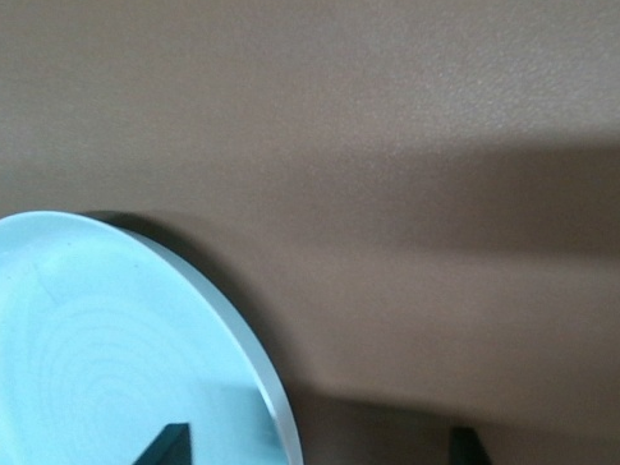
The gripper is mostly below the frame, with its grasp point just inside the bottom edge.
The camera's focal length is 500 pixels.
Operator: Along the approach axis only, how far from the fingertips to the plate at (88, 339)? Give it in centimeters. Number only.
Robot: 3.7
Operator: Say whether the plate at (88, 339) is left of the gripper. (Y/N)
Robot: Y
